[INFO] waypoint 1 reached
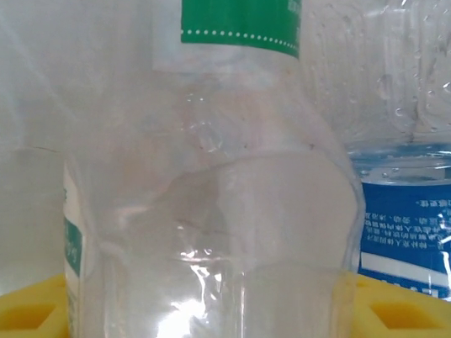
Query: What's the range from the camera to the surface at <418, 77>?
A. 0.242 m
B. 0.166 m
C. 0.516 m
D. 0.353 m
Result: B
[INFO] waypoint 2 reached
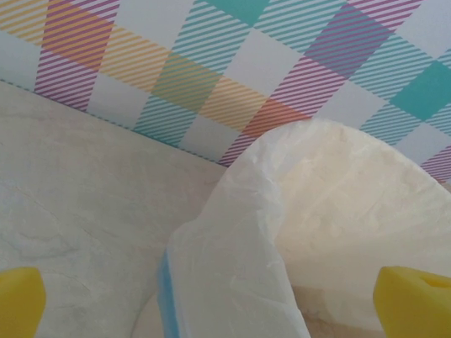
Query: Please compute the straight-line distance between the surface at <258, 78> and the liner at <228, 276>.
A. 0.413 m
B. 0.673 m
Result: A
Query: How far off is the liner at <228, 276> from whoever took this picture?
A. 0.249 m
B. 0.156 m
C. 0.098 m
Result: B
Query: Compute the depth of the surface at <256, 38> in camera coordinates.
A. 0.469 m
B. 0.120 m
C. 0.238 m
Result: A
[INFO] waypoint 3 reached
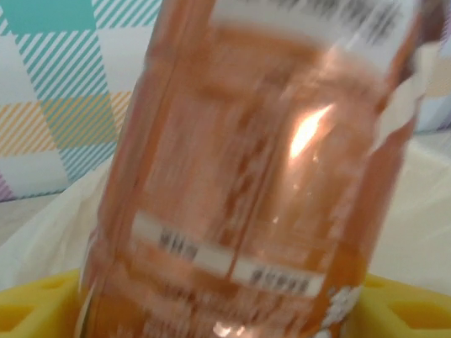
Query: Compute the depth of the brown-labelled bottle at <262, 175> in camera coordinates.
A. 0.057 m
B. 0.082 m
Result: A
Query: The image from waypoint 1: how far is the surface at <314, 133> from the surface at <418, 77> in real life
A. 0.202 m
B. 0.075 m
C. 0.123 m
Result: B
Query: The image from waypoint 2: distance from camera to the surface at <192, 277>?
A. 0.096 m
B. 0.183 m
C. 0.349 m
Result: B
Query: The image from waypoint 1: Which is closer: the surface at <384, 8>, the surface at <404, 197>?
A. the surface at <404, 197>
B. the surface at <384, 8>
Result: A
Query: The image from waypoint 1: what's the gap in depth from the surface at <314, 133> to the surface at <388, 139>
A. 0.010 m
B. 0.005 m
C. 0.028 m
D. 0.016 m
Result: C
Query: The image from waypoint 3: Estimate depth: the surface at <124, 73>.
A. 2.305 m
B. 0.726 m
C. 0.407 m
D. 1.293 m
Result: C
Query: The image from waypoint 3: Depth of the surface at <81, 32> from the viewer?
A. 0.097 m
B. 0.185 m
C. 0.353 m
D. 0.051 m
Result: C
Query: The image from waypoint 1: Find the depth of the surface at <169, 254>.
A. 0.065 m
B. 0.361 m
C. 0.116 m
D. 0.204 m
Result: A
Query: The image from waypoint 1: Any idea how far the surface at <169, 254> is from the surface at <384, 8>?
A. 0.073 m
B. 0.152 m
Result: B
